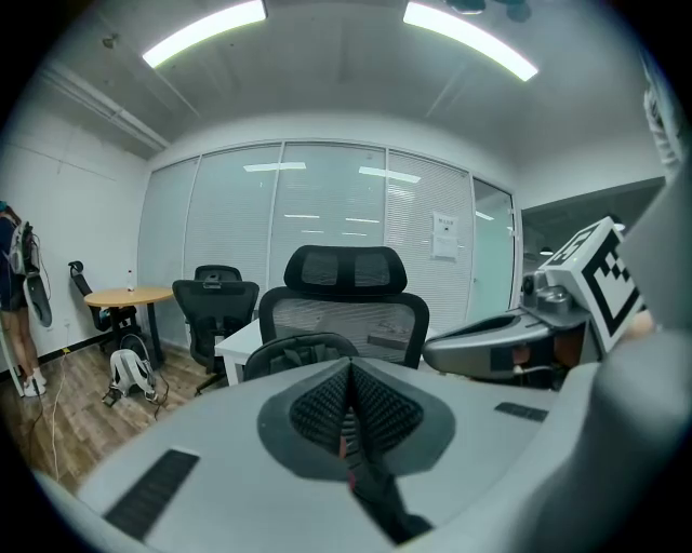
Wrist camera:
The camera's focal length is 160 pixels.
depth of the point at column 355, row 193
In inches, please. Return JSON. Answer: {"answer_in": 56}
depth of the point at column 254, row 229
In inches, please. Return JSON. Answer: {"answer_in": 55}
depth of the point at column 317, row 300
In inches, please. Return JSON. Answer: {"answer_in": 20}
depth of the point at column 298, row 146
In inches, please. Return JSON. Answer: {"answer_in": 53}
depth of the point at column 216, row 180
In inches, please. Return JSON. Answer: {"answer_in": 52}
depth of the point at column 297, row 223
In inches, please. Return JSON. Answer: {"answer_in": 55}
